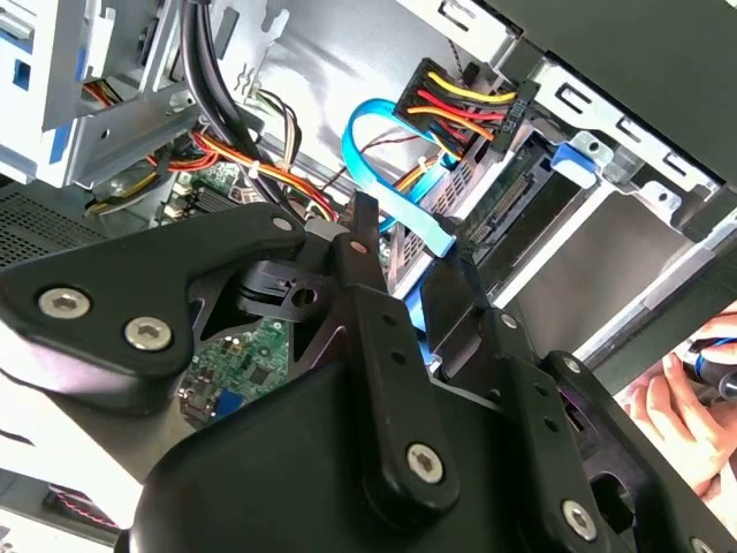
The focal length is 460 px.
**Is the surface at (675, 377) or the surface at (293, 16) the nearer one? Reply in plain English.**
Of the surface at (675, 377) and the surface at (293, 16), the one in front from the camera's view is the surface at (293, 16).

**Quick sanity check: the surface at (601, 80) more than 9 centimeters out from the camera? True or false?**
True

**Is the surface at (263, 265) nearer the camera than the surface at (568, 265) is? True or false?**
True

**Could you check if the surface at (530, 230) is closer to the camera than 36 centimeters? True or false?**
True

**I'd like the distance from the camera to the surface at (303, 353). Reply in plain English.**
The distance from the camera to the surface at (303, 353) comes out to 10.9 centimeters.

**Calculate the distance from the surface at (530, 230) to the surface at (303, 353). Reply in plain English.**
The surface at (303, 353) lies at a distance from the surface at (530, 230) of about 12.3 centimeters.

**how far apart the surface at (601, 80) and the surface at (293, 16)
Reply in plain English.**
The surface at (601, 80) and the surface at (293, 16) are 22.0 centimeters apart.

